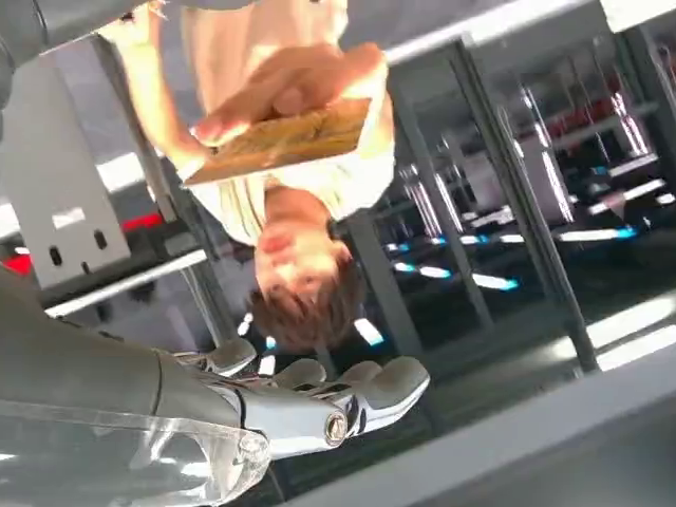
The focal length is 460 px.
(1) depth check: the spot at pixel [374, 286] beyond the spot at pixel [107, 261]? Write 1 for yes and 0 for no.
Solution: 1
